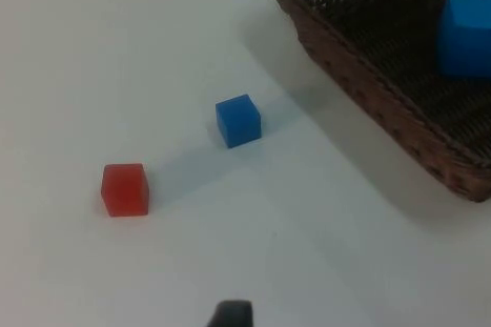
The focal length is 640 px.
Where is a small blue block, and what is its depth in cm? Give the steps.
Pixel: (239, 118)
Edges: (231, 99), (246, 142)
Size in the image = sqrt((246 - 231)^2 + (142 - 99)^2) = 46 px
Actual size ≈ 3.7 cm
Distance = focal length * actual size / size in the image = 640 * 3.7 / 46 = 51.5 cm
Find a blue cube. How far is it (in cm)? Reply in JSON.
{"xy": [477, 27], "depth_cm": 51.6}
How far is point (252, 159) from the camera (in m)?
0.520
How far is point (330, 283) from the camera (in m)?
0.444
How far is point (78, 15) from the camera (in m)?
0.649
